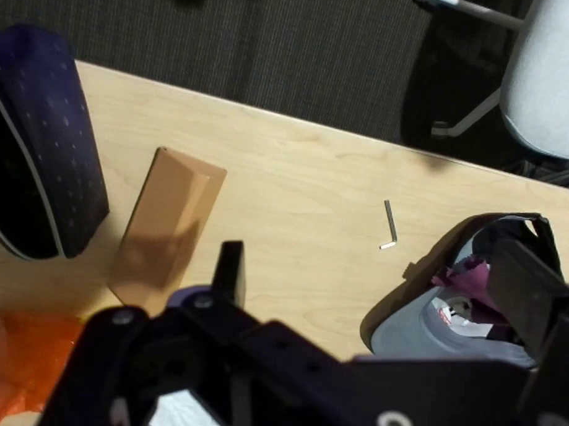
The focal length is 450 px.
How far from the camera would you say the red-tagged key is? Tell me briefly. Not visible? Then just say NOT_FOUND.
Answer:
NOT_FOUND
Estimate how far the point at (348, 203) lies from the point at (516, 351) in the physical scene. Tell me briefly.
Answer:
The distance is about 29.8 centimeters.
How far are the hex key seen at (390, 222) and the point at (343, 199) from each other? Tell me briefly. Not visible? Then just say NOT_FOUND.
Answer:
~6.7 centimeters
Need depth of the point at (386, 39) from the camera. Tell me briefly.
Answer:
Looks like 121.3 centimeters.
